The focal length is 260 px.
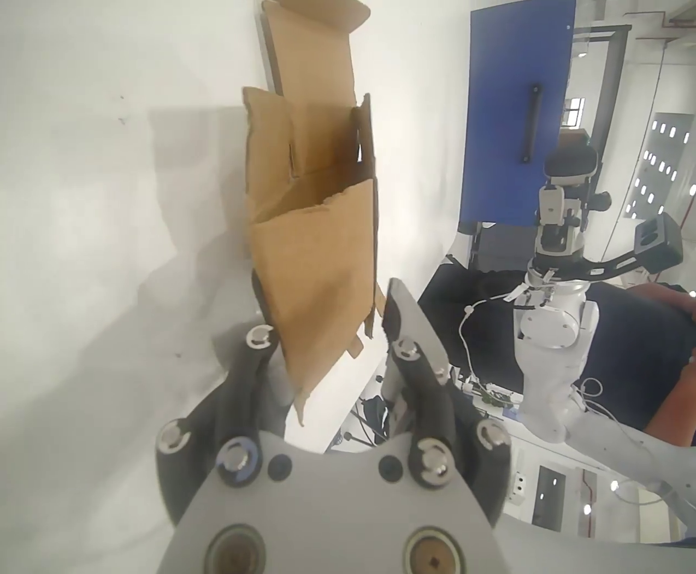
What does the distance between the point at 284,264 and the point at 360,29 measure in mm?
190

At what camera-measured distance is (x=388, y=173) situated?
0.251 m

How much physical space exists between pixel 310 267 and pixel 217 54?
99 millimetres

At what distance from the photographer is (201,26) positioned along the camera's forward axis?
0.309 feet

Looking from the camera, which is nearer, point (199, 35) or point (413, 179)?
point (199, 35)

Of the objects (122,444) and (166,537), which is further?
(166,537)

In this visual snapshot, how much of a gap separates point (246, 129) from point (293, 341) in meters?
0.103

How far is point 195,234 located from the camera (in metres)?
0.111

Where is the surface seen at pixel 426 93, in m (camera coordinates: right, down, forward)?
(0.089, -0.220, 0.291)

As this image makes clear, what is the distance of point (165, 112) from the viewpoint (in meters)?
0.092

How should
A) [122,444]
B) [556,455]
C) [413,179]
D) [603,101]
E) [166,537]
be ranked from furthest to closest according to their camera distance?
1. [556,455]
2. [603,101]
3. [413,179]
4. [166,537]
5. [122,444]

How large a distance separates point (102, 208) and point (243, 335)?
86 millimetres

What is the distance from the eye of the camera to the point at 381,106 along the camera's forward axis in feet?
0.711

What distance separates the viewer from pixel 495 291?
777mm

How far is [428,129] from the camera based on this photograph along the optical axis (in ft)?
1.041

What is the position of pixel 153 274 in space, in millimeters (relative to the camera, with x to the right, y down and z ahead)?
(-78, -5, 100)

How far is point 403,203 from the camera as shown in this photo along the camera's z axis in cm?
29.6

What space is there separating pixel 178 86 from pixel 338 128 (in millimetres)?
96

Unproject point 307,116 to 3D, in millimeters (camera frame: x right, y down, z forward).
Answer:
(-22, -94, 141)

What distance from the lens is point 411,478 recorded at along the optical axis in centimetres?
5.7

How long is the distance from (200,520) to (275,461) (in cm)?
1.8

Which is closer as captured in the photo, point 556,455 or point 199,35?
point 199,35

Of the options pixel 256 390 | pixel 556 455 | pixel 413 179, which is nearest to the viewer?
pixel 256 390
